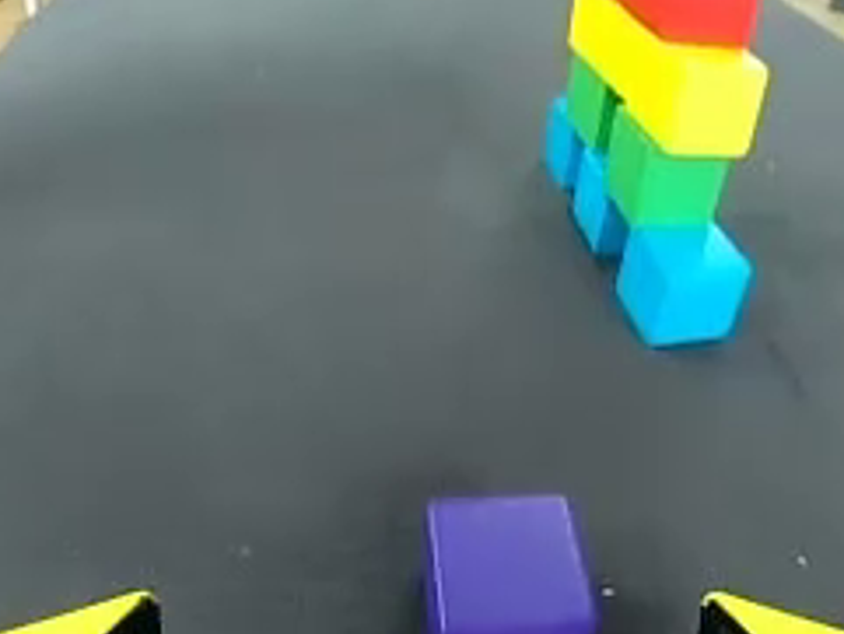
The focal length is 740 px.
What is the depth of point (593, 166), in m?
0.262
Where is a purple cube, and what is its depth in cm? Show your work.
Position in the image: (513, 590)
Endpoints: (425, 597), (593, 589)
Span in pixels = √((593 - 425)² + (597 - 589)²) = 168 px
True span ≈ 3.2 cm
Distance from the camera = focal length × true span / span in pixels = 740 × 3.2 / 168 = 14.1 cm
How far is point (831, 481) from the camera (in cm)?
19.4
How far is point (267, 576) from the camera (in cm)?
16.5
